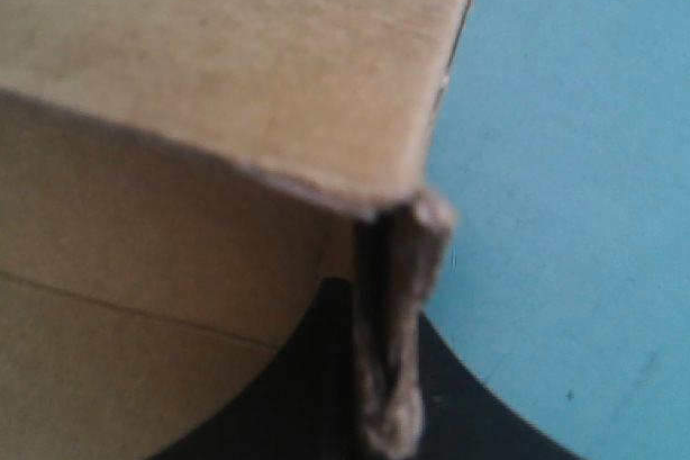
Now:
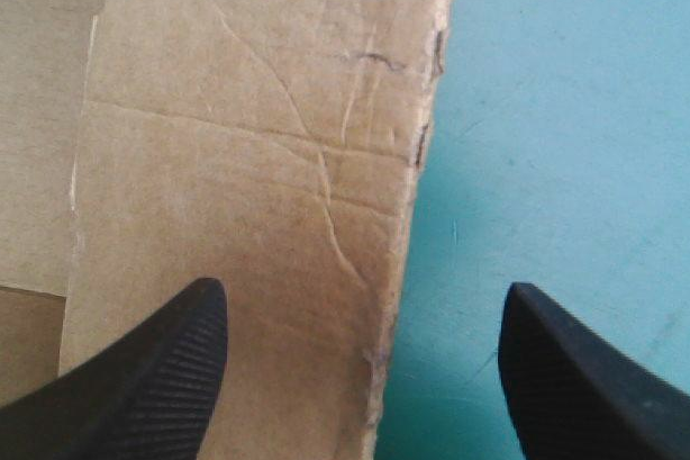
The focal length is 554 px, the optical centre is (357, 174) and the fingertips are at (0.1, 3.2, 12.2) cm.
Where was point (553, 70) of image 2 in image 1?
[551, 111]
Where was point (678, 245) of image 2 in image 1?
[659, 286]
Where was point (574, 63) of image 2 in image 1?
[570, 106]
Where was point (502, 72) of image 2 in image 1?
[505, 109]
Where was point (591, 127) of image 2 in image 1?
[583, 167]
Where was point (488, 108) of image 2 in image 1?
[491, 141]
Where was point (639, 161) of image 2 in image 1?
[626, 202]
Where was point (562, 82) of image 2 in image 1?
[559, 123]
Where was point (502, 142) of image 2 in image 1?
[502, 174]
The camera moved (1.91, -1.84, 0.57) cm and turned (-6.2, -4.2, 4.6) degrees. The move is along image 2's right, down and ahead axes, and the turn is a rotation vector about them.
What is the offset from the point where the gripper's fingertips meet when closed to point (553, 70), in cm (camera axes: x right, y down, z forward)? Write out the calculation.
Match in image 1: (551, 111)
Lens distortion: small
Corrected for the turn = (551, 111) rotated by (6.2, 4.2, -4.6) degrees = (594, 29)
Parallax in x = 594 - 553 = 41 px
Pixels from centre = 594 - 357 = 237 px
Depth = (focal length * move right - pixels from centre * move ahead) / parallax = (554 * 1.91 - 237 * 0.57) / 41 = (1058.14 - 135.09) / 41 = 923.05 / 41 = 22.5 cm
Right of the camera = (x - centre x) * depth / focal length = (553 - 357) * 22.5 / 554 = 8.0 cm
Down from the camera = (y - centre y) * depth / focal length = (70 - 174) * 22.5 / 554 = -4.2 cm
Offset = (right, down, depth) - fingertips = (8.0, -4.2, 22.5) - (0.1, 3.2, 12.2) = (7.9, -7.4, 10.3) cm
Is that point where the fingertips would close? no
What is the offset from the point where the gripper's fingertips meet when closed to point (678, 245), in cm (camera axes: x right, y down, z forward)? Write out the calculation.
Match in image 1: (659, 286)
Lens distortion: small
Corrected for the turn = (659, 286) rotated by (6.2, 4.2, -4.6) degrees = (715, 201)
Parallax in y = 201 - 245 = -44 px
Pixels from centre = 201 - 174 = 27 px
Depth = (focal length * move down - pixels from centre * move ahead) / parallax = (554 * (-1.84) - 27 * 0.57) / (-44) = (-1019.36 - 15.39) / (-44) = -1034.75 / (-44) = 23.5 cm
Right of the camera ≈ 13.4 cm
Down from the camera ≈ 3.0 cm
Offset = (right, down, depth) - fingertips = (13.4, 3.0, 23.5) - (0.1, 3.2, 12.2) = (13.3, -0.2, 11.3) cm
Is that point where the fingertips would close? no
